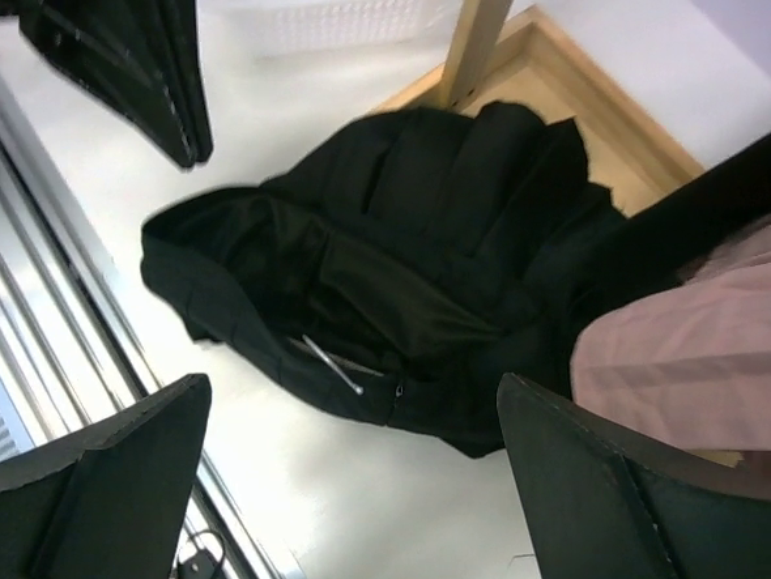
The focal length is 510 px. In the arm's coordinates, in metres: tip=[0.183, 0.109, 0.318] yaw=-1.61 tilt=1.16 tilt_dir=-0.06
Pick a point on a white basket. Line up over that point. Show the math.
White basket: at (278, 26)
Spot straight below the gripper: (340, 442)
Offset right in the picture ≈ -0.061 m
Offset up in the picture ≈ 0.371 m
Picture right, in the arm's axes = (cos(yaw), sin(yaw)) = (cos(-1.61), sin(-1.61)) = (-0.039, -0.999)
Picture up, in the arm's axes = (-sin(yaw), cos(yaw)) = (0.999, -0.039)
Move = offset right · picture right + offset up · picture up = -0.061 · (-0.039, -0.999) + 0.371 · (0.999, -0.039) = (0.373, 0.046) m
Goal = tip + move = (0.183, 0.109) + (0.373, 0.046) = (0.556, 0.155) m
Distance to move = √(0.373² + 0.046²) = 0.376 m
Lined up already (within 0.02 m)? 0.376 ≥ 0.02, so no
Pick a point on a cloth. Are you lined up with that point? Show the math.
Cloth: at (421, 245)
Spot straight below the gripper: (340, 442)
Offset right in the picture ≈ 0.063 m
Offset up in the picture ≈ 0.150 m
Picture right, in the arm's axes = (cos(yaw), sin(yaw)) = (cos(-1.61), sin(-1.61)) = (-0.039, -0.999)
Picture up, in the arm's axes = (-sin(yaw), cos(yaw)) = (0.999, -0.039)
Move = offset right · picture right + offset up · picture up = 0.063 · (-0.039, -0.999) + 0.150 · (0.999, -0.039) = (0.147, -0.069) m
Goal = tip + move = (0.183, 0.109) + (0.147, -0.069) = (0.330, 0.040) m
Distance to move = √(0.147² + (-0.069)²) = 0.162 m
Lined up (within 0.02 m)? 0.162 ≥ 0.02, so no
